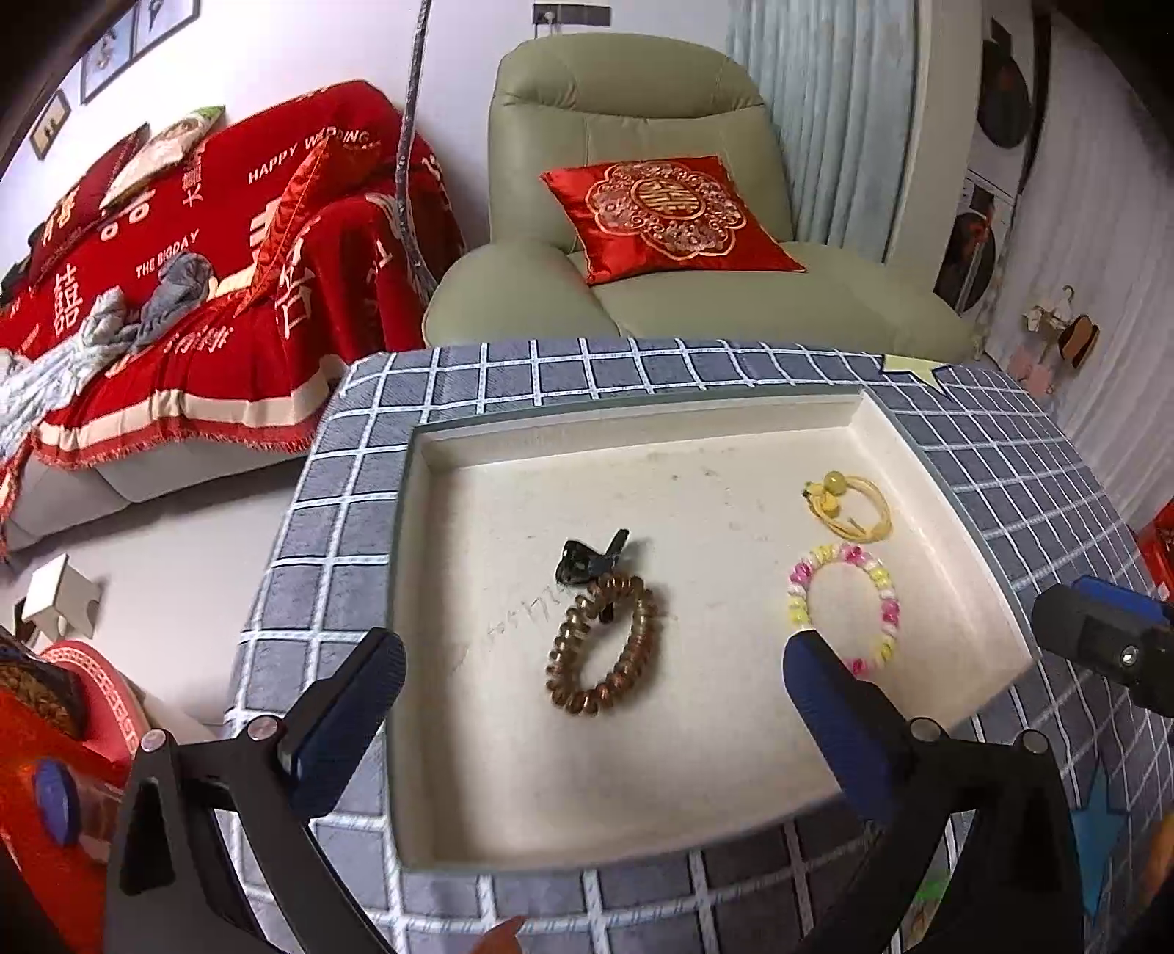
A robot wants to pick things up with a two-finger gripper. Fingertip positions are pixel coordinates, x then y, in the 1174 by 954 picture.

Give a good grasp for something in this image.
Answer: [[802, 777], [812, 836]]

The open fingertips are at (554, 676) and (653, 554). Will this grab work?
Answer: No

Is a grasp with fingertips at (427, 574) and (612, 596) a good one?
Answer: No

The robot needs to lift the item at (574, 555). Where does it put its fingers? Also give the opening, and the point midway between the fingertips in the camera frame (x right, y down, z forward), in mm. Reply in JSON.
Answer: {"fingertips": [[535, 616], [680, 619]], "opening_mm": 61, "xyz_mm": [7, 49, 185]}

